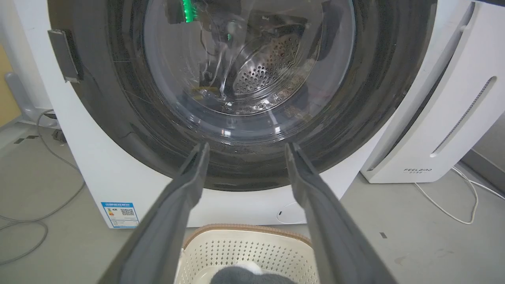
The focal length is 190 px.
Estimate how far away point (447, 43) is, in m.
0.504
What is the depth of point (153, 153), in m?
0.323
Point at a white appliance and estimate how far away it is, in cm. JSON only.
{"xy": [453, 118], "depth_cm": 60.4}
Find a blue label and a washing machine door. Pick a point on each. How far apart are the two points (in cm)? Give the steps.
Blue label: at (119, 215), depth ≈ 45.6 cm
Washing machine door: at (118, 111), depth ≈ 27.9 cm
Offset across the image ≈ 25.8 cm
Depth offset = 45.6 - 27.9 = 17.7 cm
Total distance = sqrt(offset across the image^2 + depth offset^2) = sqrt(25.8^2 + 17.7^2) = 31.3 cm
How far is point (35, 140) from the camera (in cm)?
74.4
